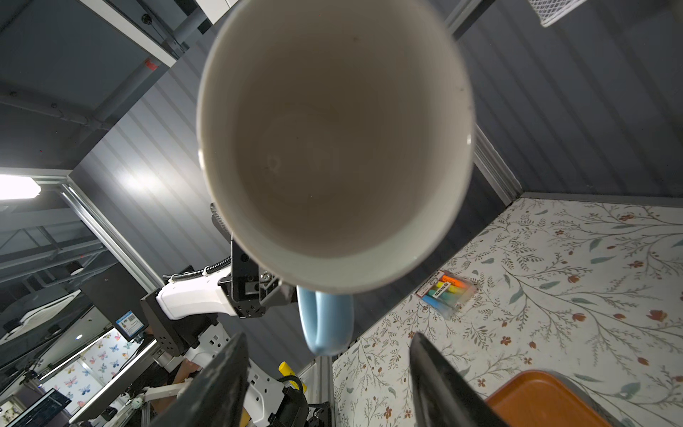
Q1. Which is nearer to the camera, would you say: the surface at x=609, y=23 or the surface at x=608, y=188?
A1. surface at x=609, y=23

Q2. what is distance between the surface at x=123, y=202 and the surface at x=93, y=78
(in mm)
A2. 2348

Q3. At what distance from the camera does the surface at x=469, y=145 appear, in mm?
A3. 75

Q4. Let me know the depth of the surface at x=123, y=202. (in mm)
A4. 735

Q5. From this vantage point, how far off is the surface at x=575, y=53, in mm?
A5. 397

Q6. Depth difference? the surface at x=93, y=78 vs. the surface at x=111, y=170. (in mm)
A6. 1443

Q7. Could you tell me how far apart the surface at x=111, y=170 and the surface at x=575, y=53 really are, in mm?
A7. 1129

